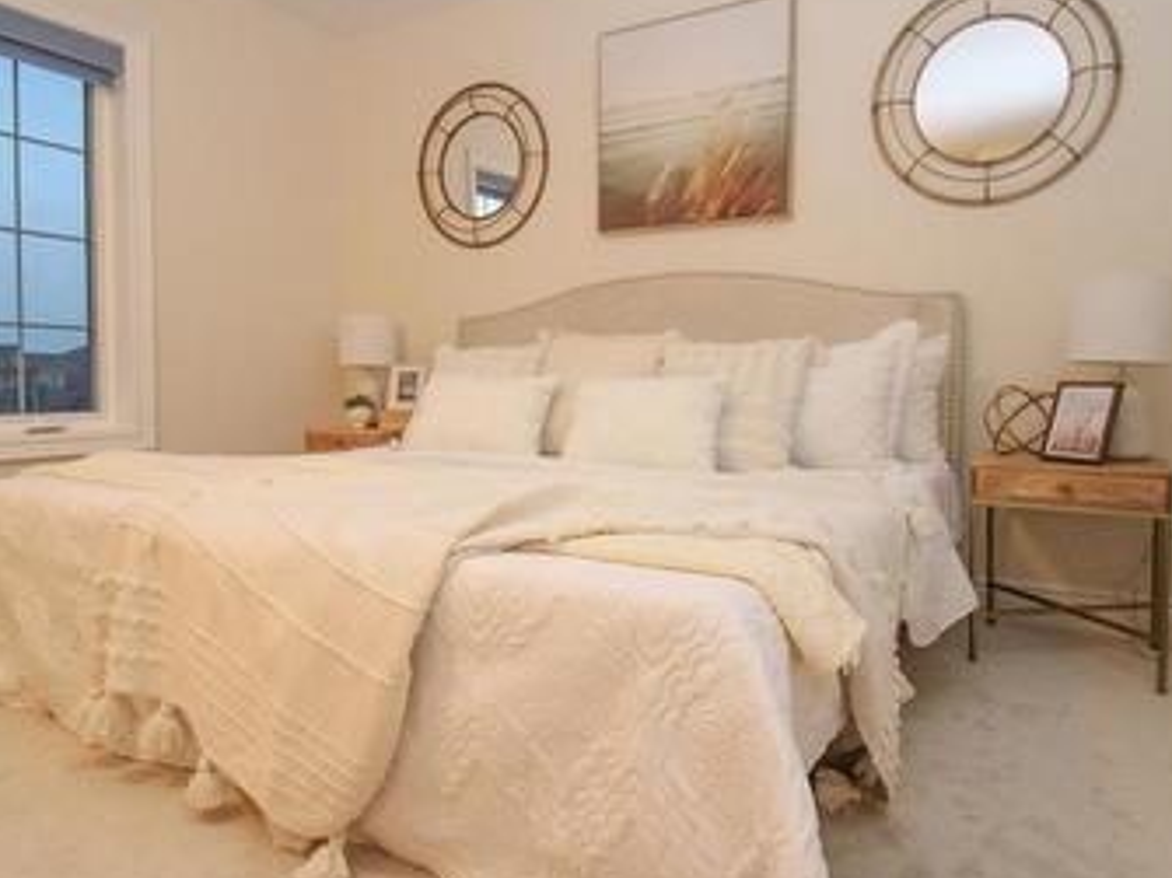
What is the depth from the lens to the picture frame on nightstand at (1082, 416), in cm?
236.7
